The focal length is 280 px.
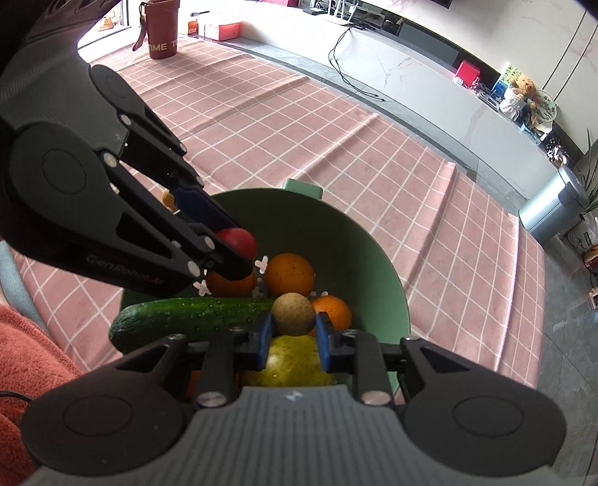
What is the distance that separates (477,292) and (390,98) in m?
1.478

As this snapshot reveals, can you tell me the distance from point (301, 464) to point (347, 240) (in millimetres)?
194

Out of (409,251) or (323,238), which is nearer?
(323,238)

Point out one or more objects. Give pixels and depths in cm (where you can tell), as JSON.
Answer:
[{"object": "yellow fruit", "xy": [295, 360], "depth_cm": 17.2}, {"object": "brown cup", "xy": [161, 29], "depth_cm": 41.1}, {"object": "green bowl", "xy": [373, 261], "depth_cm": 21.1}, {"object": "small tan round fruit", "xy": [293, 313], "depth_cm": 13.8}, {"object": "red cloth", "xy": [29, 354]}, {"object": "cucumber", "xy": [186, 318], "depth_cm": 15.0}]

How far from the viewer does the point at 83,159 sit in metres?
0.074

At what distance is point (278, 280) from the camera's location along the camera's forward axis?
0.229m

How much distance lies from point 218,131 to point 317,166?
0.150 meters

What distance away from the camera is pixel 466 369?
6.3 centimetres

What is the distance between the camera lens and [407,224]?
0.336m

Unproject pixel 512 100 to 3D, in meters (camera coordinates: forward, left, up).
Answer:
(1.017, -1.199, 0.837)

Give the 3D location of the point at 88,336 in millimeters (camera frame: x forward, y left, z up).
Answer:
(198, 190, -78)

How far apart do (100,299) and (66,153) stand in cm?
20.1

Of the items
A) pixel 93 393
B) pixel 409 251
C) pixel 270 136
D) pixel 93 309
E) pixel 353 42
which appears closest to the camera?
pixel 93 393

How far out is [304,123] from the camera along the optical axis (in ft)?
1.322

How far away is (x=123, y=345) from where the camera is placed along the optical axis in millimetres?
122

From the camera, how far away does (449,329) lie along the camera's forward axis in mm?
270

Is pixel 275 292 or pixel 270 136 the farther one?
pixel 270 136

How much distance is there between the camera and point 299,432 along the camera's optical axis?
4.4 cm
